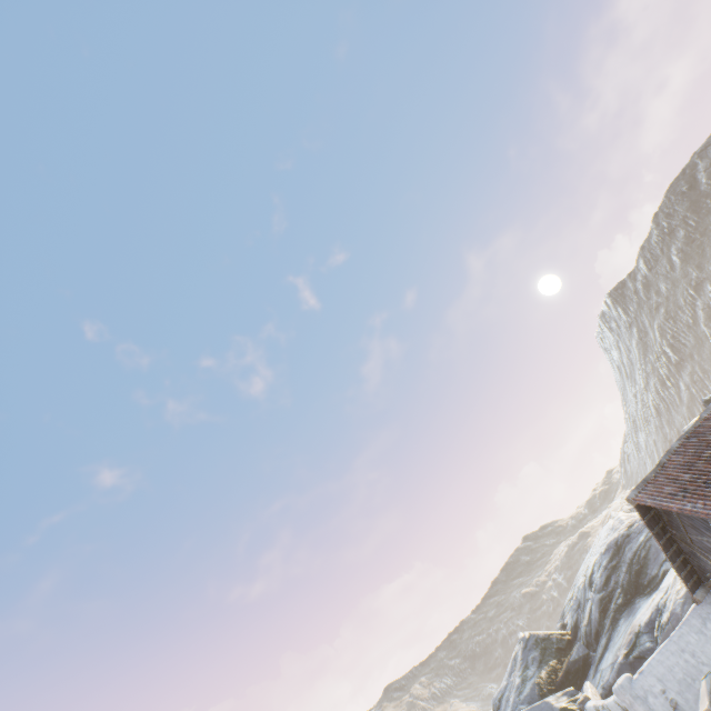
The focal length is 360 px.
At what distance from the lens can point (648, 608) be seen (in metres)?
19.5

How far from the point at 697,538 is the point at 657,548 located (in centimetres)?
1531

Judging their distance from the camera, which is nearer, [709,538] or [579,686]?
[709,538]

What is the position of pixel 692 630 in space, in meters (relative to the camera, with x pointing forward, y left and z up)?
(12.23, -11.60, -9.46)

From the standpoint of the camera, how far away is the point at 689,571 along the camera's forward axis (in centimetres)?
1246

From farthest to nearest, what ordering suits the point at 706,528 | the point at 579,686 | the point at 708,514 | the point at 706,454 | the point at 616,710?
the point at 579,686
the point at 616,710
the point at 706,454
the point at 706,528
the point at 708,514

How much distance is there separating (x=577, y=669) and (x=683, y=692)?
14.9 meters

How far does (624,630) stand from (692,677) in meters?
11.8

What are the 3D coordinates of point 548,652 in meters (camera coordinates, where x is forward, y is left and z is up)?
(24.88, -13.49, -20.79)

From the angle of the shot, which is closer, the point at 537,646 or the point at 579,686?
the point at 579,686

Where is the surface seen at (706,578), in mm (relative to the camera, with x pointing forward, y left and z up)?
(12281, -12109, -7695)

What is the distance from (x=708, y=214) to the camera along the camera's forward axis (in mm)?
79562

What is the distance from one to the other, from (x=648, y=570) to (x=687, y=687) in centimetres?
1409

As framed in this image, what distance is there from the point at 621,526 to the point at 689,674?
18177 mm

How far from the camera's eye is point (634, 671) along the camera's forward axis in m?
17.9

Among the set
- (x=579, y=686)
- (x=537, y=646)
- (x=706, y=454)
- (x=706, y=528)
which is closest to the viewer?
(x=706, y=528)

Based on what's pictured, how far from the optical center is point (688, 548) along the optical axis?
12.2 meters

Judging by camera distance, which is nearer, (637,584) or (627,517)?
(637,584)

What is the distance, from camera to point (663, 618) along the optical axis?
651 inches

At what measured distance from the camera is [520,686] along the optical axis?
2305 cm

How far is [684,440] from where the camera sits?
13289mm

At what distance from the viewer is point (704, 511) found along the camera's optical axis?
10.3 m

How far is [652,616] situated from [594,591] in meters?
6.78
